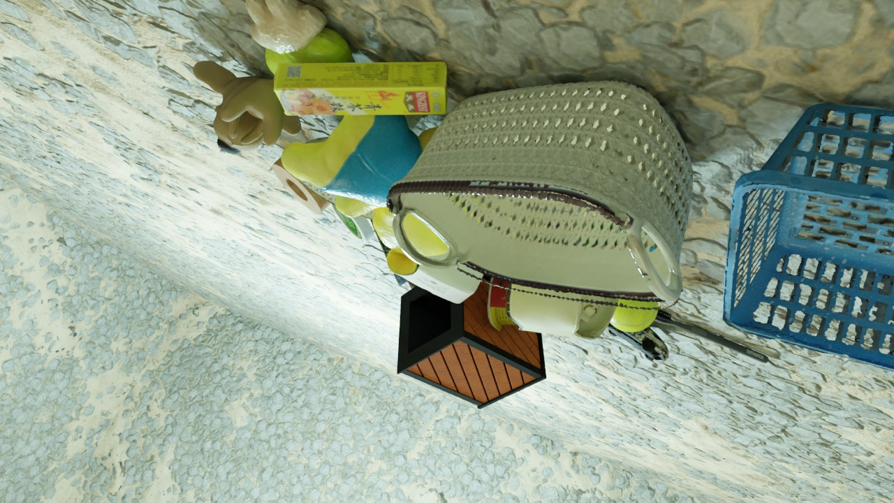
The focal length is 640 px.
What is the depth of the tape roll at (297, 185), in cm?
89.5
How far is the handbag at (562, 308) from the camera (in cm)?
77.4
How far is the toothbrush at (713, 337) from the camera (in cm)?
85.3
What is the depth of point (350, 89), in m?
0.548
